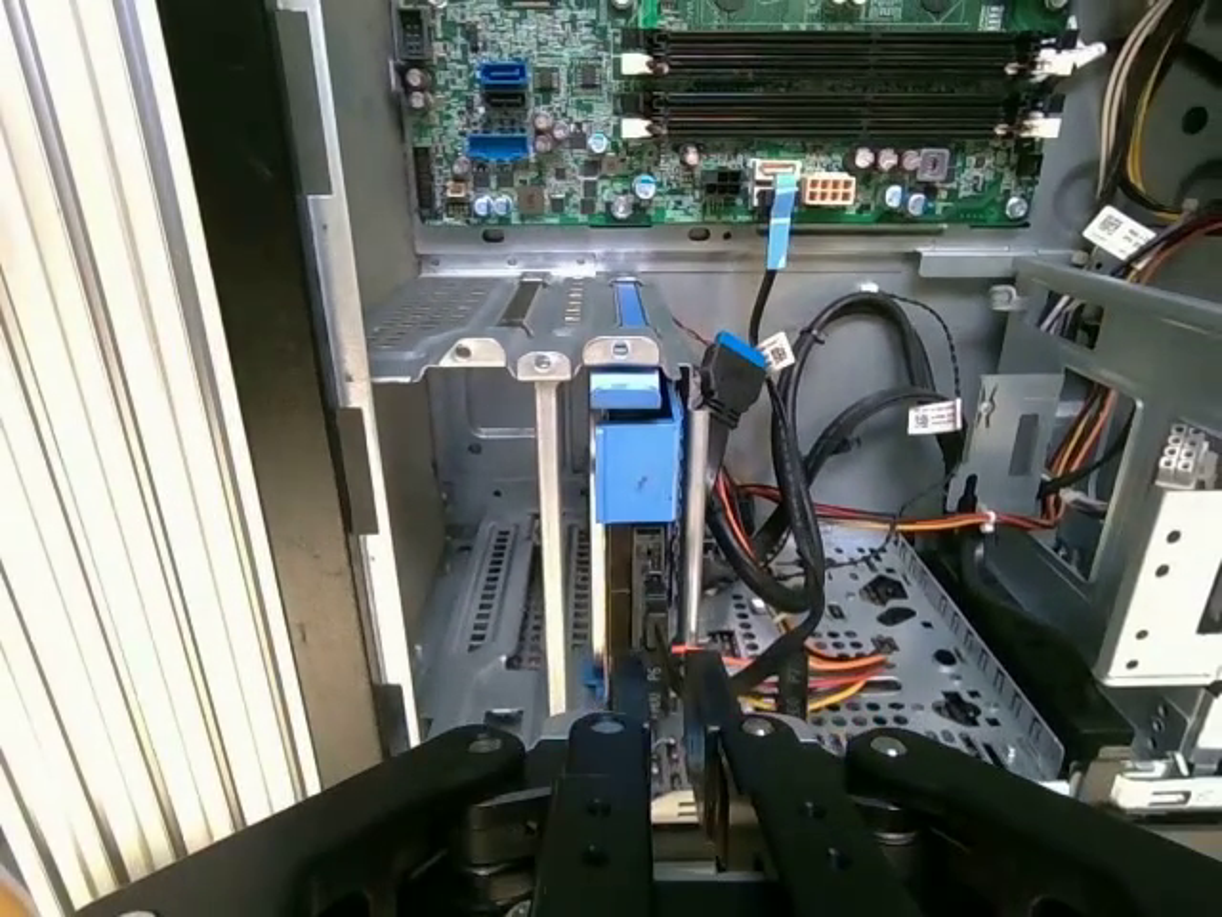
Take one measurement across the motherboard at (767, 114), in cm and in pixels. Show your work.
Real size ≈ 23.9 cm
Edges: (405, 114), (1054, 114)
Apparent size = 1054 - 405 = 649 px
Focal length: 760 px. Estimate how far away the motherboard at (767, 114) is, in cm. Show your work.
Distance from the camera = focal length * real size / apparent size = 760 * 23.9 / 649 = 28.0 cm
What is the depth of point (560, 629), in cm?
20.9
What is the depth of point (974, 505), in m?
0.30
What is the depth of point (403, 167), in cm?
28.5
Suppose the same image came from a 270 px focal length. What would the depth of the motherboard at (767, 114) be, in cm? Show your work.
Distance from the camera = focal length * real size / apparent size = 270 * 23.9 / 649 = 9.9 cm
